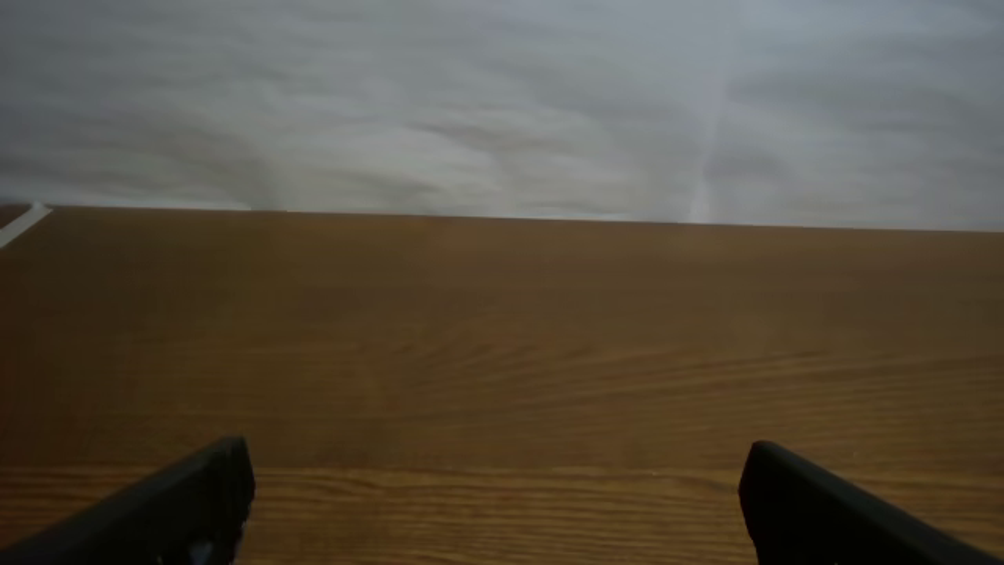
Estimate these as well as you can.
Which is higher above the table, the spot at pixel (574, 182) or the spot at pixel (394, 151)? The spot at pixel (394, 151) is higher.
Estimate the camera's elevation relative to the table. The camera is at 25.4 centimeters.
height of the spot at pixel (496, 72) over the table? Its height is 17.2 centimeters.
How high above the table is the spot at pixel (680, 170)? Its height is 6.8 centimeters.
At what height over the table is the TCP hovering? I'd estimate 17.5 centimeters.
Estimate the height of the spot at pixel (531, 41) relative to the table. Its height is 20.5 centimeters.
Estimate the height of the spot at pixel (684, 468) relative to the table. It's 0.0 centimeters up.
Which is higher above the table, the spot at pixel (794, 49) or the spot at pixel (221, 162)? The spot at pixel (794, 49) is higher.
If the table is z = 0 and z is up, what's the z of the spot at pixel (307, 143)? It's 8.9 centimeters up.
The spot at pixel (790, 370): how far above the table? Its height is 0.0 centimeters.
